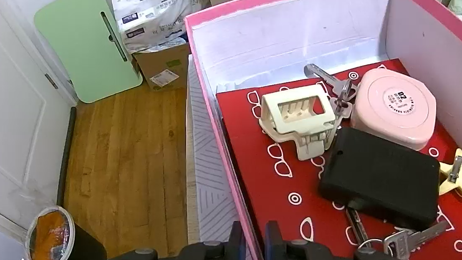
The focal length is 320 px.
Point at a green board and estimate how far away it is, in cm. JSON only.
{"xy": [90, 39], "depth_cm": 120.3}
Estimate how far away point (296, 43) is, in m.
0.292
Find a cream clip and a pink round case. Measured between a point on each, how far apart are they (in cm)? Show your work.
Cream clip: at (299, 115), depth: about 24.9 cm
Pink round case: at (394, 106), depth: about 24.7 cm
Gap across the image: about 8.4 cm
Depth gap = 24.9 - 24.7 = 0.2 cm
Total distance = sqrt(gap across the image^2 + depth gap^2) = sqrt(8.4^2 + 0.2^2) = 8.4 cm
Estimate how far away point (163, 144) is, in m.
1.227
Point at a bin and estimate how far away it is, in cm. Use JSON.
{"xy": [53, 244], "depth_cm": 80.2}
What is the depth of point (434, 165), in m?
0.216
